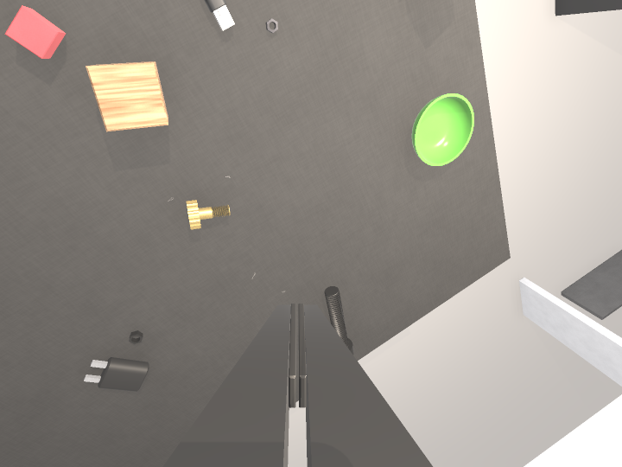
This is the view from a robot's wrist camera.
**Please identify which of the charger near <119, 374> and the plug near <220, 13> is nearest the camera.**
the plug

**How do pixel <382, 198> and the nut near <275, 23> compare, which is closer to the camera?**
the nut near <275, 23>

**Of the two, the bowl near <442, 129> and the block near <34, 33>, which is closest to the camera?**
the block

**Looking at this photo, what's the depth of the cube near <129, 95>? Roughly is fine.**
about 26 cm

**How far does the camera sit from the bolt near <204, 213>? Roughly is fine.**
about 35 cm

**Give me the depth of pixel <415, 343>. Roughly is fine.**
about 201 cm

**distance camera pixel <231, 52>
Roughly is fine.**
about 31 cm

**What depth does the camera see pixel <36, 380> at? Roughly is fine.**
about 38 cm

